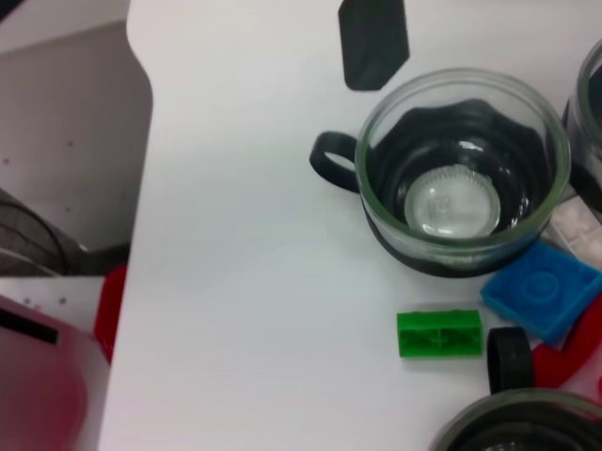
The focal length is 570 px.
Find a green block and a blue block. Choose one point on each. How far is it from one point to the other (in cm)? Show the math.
Green block: pixel (438, 334), depth ≈ 22.3 cm
Blue block: pixel (540, 291), depth ≈ 22.3 cm
Gap across the image ≈ 4.3 cm
Depth gap = 22.3 − 22.3 = 0.0 cm
Total distance = √(gap across the image² + depth gap²) = √(4.3² + 0.0²) = 4.3 cm
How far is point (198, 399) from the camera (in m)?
0.244
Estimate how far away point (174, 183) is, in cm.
28.9
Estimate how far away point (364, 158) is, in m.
0.219
